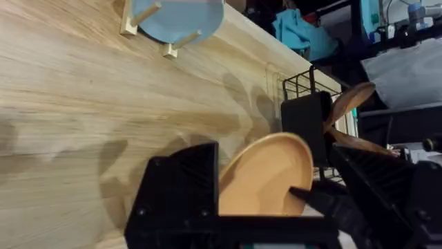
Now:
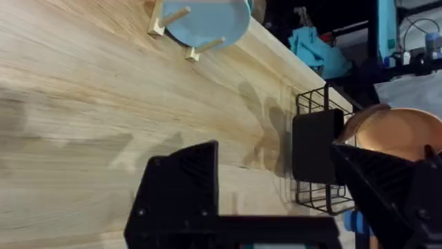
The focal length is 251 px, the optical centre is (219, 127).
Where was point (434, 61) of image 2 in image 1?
[417, 32]
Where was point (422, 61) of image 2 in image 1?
[406, 34]
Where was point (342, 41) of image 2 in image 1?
[326, 20]
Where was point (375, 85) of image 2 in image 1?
[362, 61]
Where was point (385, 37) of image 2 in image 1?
[368, 12]
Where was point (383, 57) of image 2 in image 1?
[368, 33]
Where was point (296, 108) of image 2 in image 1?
[284, 94]
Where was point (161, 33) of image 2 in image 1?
[135, 32]
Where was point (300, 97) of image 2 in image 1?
[287, 83]
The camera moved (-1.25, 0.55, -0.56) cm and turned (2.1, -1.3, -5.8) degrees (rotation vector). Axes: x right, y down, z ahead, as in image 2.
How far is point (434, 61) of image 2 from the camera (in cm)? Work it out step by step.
Same point in image 1: (417, 32)
Lens distortion: small
Corrected for the turn = (417, 32) rotated by (-2.1, 1.3, 5.8) degrees = (432, 61)
Disparity in x = 432 − 434 = -2 px, too small to triangulate
Depth ≈ 142.7 cm
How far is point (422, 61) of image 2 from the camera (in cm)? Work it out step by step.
Same point in image 1: (406, 34)
Lens distortion: small
Corrected for the turn = (406, 34) rotated by (-2.1, 1.3, 5.8) degrees = (421, 62)
Disparity in x = 421 − 422 = -1 px, too small to triangulate
Depth ≈ 149.2 cm
